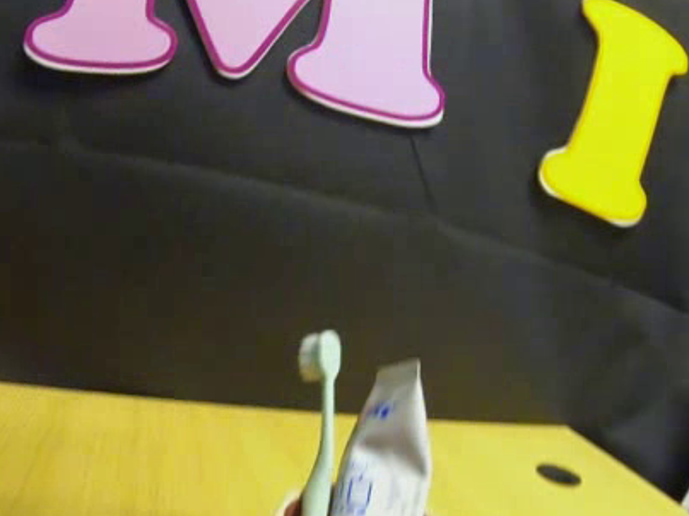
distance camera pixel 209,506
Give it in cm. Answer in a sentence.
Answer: In this image, the depth of pixel 209,506 is roughly 32.6 cm.
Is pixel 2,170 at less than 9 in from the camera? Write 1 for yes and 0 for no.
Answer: 0
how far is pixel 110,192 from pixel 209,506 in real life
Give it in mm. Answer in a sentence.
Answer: Measured point to point, pixel 209,506 and pixel 110,192 are 293 mm apart.
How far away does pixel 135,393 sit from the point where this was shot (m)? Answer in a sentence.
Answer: Pixel 135,393 is at a depth of 0.476 m.
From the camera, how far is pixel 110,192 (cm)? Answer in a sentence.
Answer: Pixel 110,192 is at a depth of 42.1 cm.
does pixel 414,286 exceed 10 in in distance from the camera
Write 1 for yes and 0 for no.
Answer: 1
